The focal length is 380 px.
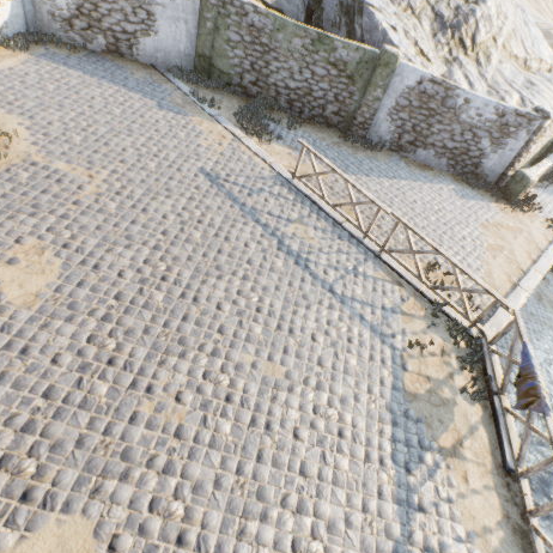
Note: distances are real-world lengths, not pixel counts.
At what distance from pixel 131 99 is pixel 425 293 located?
1071 centimetres

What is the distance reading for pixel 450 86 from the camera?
12885 millimetres

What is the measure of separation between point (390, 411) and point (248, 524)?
316cm

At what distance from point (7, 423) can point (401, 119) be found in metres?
14.3

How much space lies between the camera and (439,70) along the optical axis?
1614cm

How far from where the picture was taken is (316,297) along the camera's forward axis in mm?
8547

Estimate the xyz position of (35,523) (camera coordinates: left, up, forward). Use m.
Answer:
(2.90, -2.99, 4.90)

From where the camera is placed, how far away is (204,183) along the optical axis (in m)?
10.3

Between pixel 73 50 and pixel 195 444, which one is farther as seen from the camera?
pixel 73 50

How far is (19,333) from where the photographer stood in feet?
21.1

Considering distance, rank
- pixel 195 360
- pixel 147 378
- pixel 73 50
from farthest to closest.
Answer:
1. pixel 73 50
2. pixel 195 360
3. pixel 147 378

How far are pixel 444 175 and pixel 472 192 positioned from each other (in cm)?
123

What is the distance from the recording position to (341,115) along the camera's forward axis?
47.2 ft

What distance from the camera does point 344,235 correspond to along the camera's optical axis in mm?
10364

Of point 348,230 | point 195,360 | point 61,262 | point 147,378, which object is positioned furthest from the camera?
point 348,230

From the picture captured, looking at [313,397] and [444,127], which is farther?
[444,127]

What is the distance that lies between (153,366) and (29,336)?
1.99 metres

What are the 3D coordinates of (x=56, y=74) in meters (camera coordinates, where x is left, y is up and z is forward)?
(6.77, 6.27, 12.23)

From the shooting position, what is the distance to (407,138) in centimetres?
1439

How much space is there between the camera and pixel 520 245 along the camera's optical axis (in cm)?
1242

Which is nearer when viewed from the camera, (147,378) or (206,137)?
(147,378)

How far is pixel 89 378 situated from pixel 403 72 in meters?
13.2

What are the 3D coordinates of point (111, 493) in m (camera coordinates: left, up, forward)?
(2.15, -2.86, 5.26)
